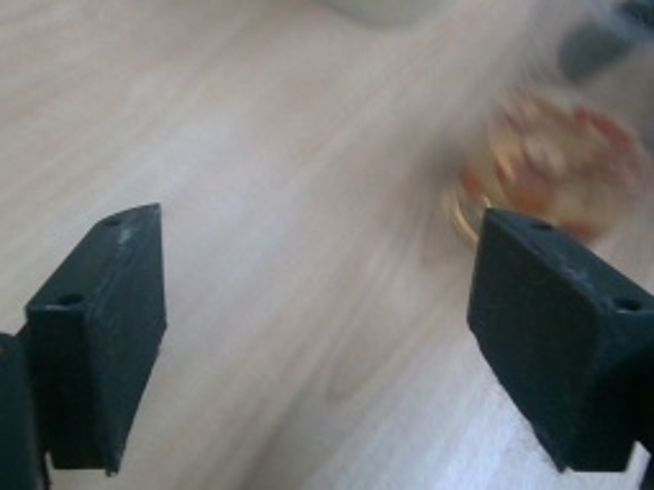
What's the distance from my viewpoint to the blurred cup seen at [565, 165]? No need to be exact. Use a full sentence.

The camera sees the blurred cup seen at [565, 165] at a depth of 0.18m.

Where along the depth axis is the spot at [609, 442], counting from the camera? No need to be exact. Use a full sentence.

Along the camera's viewing axis, the spot at [609, 442] is 0.08m out.

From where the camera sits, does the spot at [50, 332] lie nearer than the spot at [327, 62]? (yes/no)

Yes

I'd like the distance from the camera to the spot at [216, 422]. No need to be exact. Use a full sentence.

Seen from the camera, the spot at [216, 422] lies at a depth of 0.15m.

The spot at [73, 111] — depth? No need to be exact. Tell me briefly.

The scene depth at the spot at [73, 111] is 0.20m.

